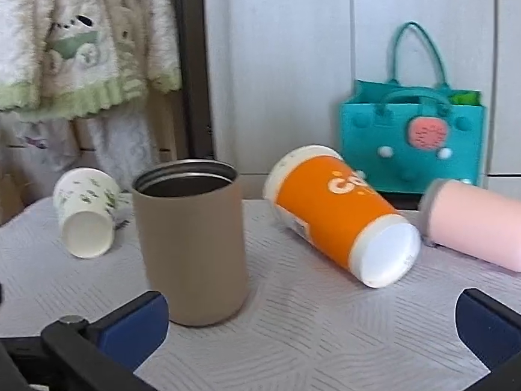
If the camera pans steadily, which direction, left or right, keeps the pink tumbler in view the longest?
Right
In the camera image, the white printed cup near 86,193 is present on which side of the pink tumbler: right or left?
Left
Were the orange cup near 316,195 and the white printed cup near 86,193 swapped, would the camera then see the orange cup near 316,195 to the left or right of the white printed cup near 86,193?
Left
